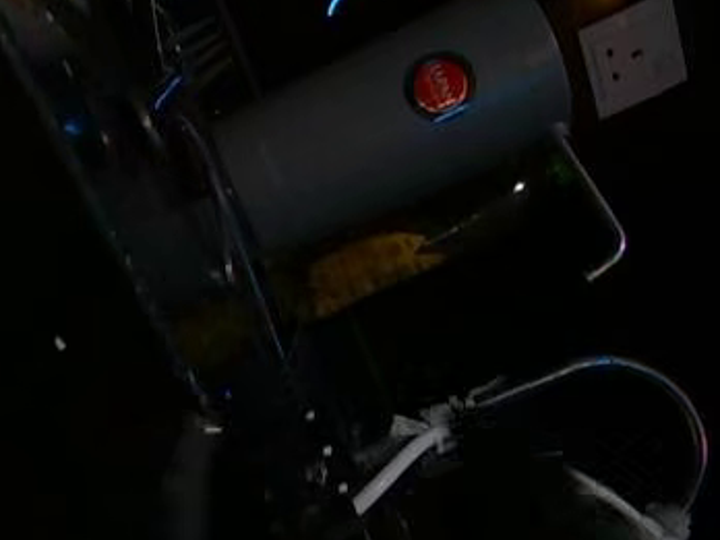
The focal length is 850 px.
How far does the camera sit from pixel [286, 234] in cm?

The estimated depth of pixel [286, 234] from the camera is 64.3 cm.

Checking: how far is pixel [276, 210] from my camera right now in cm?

The range from the camera to pixel [276, 210] is 63.2 cm.

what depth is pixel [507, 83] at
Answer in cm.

The distance between the lens and pixel [507, 83] is 63.3 cm.

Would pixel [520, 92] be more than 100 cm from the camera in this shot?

No.

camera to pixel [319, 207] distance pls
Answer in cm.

The camera's distance to pixel [319, 207] comes out to 63.2 cm.

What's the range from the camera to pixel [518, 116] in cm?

Pixel [518, 116] has a depth from the camera of 64.2 cm.

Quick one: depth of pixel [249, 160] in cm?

Pixel [249, 160] lies at roughly 63.4 cm from the camera.

